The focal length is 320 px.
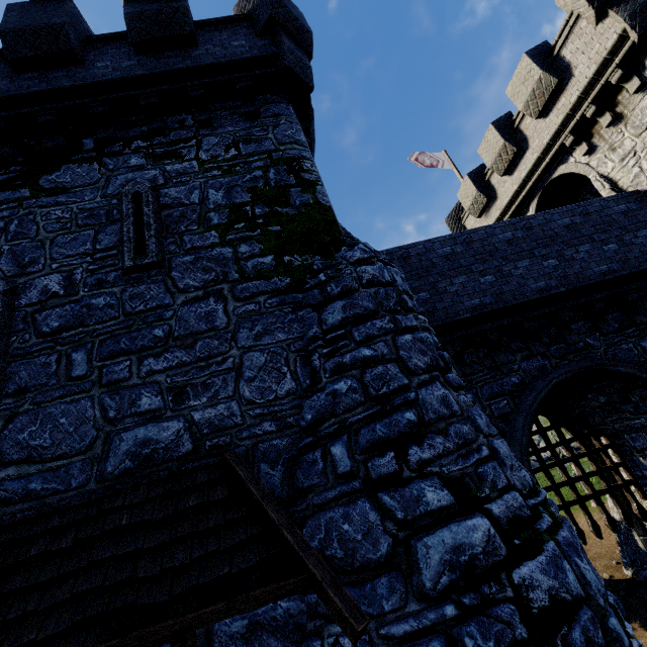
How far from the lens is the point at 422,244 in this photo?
9.02 m

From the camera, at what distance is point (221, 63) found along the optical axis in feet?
22.9

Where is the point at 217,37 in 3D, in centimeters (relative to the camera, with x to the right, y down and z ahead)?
(-245, -661, 749)

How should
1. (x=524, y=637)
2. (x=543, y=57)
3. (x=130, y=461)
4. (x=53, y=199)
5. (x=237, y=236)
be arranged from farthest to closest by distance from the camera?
(x=543, y=57)
(x=53, y=199)
(x=237, y=236)
(x=130, y=461)
(x=524, y=637)

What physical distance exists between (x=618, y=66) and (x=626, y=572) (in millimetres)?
17321

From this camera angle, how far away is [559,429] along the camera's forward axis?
10148 millimetres

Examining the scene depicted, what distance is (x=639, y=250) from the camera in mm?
8906

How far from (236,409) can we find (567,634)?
400 cm

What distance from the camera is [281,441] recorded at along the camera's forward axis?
4207 mm

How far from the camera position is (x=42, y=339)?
4.83 m

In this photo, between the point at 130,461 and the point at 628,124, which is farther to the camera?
the point at 628,124

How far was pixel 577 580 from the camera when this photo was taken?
320 centimetres

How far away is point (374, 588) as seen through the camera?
3.13 meters

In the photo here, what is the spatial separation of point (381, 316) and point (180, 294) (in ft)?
10.4

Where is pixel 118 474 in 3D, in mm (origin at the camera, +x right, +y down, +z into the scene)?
(-2561, 1891, 4047)

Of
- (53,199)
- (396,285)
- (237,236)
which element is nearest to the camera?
(396,285)

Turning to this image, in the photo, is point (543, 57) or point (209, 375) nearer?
point (209, 375)

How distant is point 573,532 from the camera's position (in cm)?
378

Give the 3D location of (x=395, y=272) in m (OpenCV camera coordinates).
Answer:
(1.24, -0.88, 5.57)

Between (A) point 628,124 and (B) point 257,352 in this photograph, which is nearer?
(B) point 257,352

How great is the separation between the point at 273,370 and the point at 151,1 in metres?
8.77

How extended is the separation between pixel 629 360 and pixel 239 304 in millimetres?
9519

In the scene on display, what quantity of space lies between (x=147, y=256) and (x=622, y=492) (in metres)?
14.7
